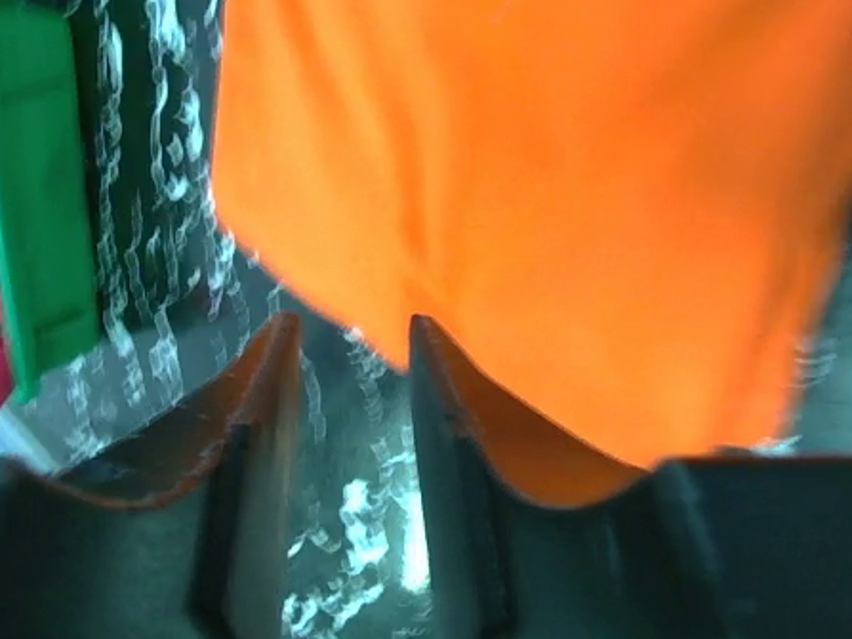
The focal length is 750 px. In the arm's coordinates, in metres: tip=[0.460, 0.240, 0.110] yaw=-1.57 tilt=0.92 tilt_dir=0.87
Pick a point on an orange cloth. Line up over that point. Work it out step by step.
Orange cloth: pixel (584, 37)
Spot straight below the gripper: (545, 240)
Error right in the image: about 0.008 m
Error up in the image: about 0.052 m
Image right, in the arm's axes = (cos(yaw), sin(yaw)) = (cos(-1.57), sin(-1.57)) = (0.001, -1.000)
Image up, in the arm's axes = (-sin(yaw), cos(yaw)) = (1.000, 0.001)
Move = error right * image right + error up * image up = 0.008 * (0.001, -1.000) + 0.052 * (1.000, 0.001) = (0.052, -0.008) m
Target = tip + move = (0.460, 0.240) + (0.052, -0.008) = (0.512, 0.232) m
Distance to move = sqrt(0.052^2 + (-0.008)^2) = 0.053 m
Lined up before the move (within 0.02 m)? 0.053 >= 0.02, so no
